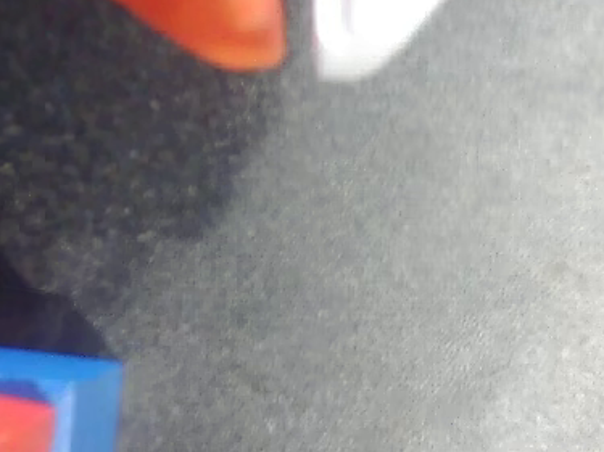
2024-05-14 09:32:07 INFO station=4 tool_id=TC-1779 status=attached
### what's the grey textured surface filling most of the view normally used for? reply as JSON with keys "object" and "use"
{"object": "grey textured surface", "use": "likely a floor or work surface for things to rest on"}

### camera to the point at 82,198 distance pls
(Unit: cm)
17.3 cm

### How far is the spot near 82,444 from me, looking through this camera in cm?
14.6 cm

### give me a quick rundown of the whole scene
Close view of a speckled grey surface, with a dark shadow over the left side and brighter light on the right. Blurry orange and white tips poke in at the top edge, probably the gripper's fingers. A blue object with something red inside it is cut off at the bottom left corner.

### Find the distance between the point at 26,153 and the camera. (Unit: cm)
17.4 cm

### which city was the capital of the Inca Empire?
Cusco was the capital of the Inca Empire.

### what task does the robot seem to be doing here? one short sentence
It seems to be a pick-and-place type task, though nothing is clearly being held and the exact goal isn't visible.

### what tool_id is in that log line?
The tool_id is TC-1779.

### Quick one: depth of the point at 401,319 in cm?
16.7 cm

